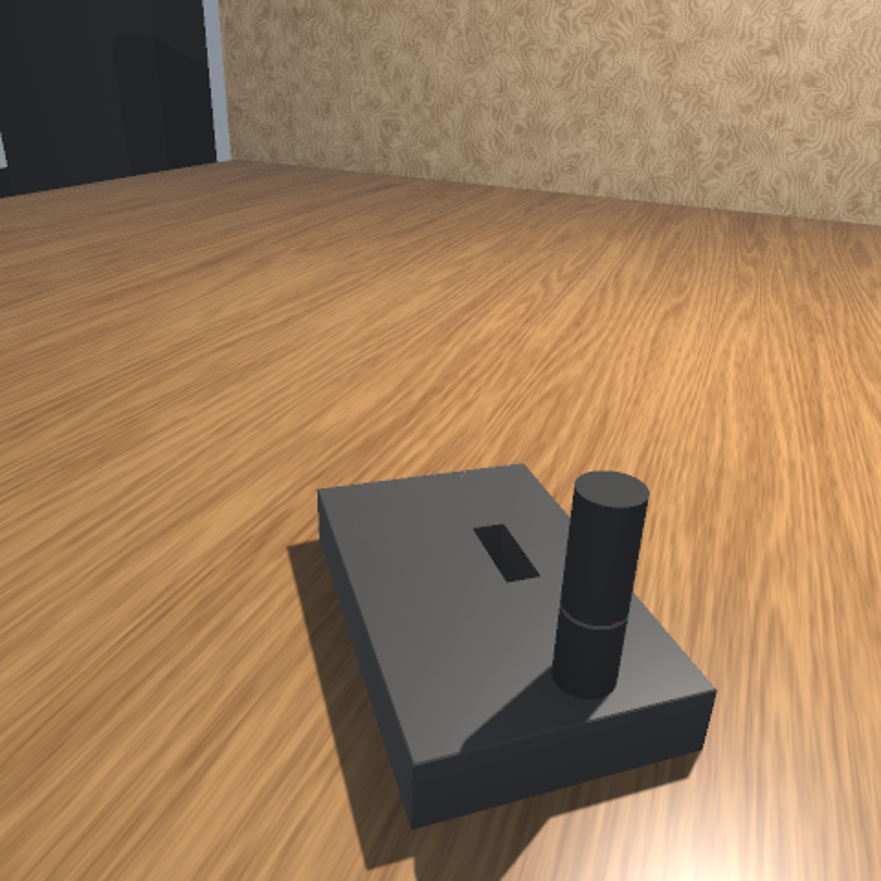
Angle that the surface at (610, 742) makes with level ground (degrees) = 90°
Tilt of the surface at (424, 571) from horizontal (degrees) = 0°
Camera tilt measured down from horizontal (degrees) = 26°
